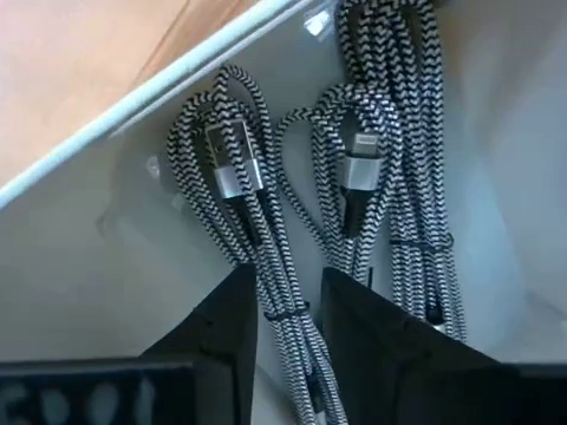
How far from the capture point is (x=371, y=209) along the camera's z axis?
0.13 m

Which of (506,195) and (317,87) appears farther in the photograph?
(506,195)

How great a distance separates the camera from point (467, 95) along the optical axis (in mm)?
139

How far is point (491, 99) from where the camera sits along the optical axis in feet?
0.47

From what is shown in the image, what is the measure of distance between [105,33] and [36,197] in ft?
0.19

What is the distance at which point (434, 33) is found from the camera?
119mm

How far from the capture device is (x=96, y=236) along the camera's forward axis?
5.10 inches

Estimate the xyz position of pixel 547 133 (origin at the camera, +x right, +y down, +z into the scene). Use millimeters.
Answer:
(99, -30, 150)

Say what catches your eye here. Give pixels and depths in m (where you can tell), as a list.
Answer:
- strands (280, 296)
- silver plug (229, 181): 0.120 m

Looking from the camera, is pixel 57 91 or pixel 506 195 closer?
pixel 57 91

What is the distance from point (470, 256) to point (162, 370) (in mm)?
155

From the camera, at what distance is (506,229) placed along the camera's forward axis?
0.16 meters

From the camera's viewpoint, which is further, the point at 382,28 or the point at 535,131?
the point at 535,131

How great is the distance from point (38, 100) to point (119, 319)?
0.262ft

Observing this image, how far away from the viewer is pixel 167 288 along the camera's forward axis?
0.14 metres

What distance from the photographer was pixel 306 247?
14.2 centimetres

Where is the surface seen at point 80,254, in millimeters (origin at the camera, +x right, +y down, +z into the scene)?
(-71, 15, 129)

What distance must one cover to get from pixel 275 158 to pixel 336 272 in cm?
4.4
